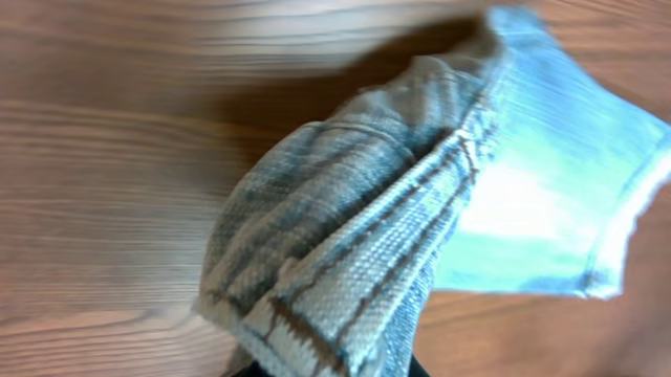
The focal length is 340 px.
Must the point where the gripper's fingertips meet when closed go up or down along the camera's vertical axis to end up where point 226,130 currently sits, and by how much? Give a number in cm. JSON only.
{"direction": "up", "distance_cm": 7.7}

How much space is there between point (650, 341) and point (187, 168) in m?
0.681

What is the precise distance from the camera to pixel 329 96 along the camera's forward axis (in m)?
0.256

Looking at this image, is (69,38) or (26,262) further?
(26,262)

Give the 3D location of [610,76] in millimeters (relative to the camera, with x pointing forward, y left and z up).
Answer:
(317, -258, 106)

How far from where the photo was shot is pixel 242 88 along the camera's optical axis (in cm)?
23.9

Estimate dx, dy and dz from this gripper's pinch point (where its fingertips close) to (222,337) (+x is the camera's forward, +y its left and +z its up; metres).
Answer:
(0.213, 0.103, -0.101)

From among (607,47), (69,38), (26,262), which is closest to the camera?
(69,38)

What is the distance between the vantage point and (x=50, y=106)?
0.213m

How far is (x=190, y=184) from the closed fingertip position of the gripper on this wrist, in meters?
0.195

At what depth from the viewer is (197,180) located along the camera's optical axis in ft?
0.830

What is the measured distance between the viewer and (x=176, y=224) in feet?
0.855

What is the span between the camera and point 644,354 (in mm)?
515

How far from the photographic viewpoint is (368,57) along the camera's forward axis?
253 mm

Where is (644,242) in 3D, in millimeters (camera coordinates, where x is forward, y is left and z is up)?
(418, -381, -65)

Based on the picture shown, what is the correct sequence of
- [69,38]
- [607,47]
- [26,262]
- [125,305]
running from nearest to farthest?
[69,38]
[26,262]
[125,305]
[607,47]

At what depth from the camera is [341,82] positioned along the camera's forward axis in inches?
10.02

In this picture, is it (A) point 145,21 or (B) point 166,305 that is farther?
(B) point 166,305

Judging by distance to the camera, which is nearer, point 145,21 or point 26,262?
point 145,21

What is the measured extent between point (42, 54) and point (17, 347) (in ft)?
0.734

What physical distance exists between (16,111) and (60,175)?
0.147ft

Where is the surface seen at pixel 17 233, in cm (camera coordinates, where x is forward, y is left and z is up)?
(23.4, 22.2, -3.0)

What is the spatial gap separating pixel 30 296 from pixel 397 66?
0.327 meters

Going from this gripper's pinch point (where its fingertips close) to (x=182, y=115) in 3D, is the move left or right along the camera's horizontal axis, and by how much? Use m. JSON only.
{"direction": "left", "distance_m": 0.106}

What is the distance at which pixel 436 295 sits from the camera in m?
0.359

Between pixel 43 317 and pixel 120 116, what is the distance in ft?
0.565
